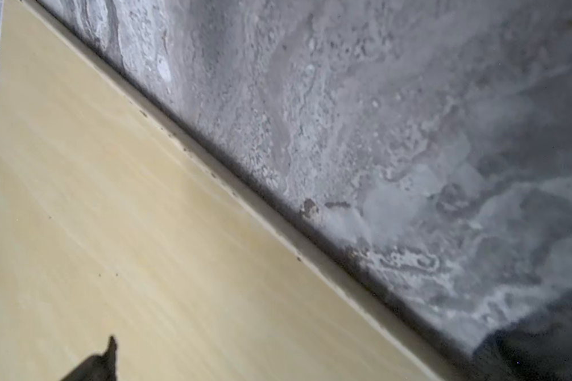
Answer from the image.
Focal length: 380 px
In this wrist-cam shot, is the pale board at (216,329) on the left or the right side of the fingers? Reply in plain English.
That's left.

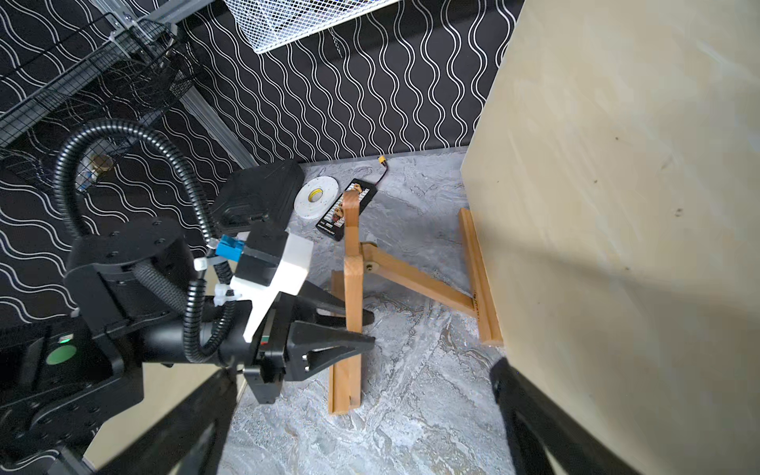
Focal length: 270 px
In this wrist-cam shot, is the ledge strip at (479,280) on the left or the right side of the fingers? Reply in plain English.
That's right.

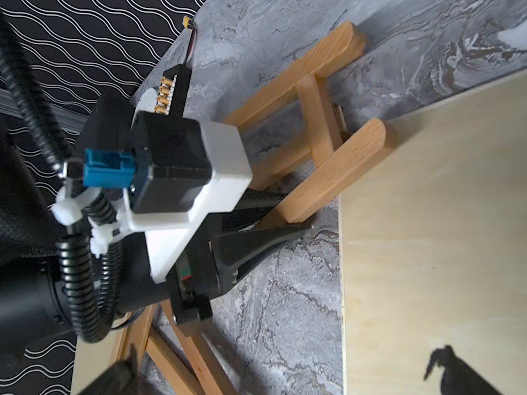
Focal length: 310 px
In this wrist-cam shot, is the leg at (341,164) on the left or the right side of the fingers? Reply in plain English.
That's right.

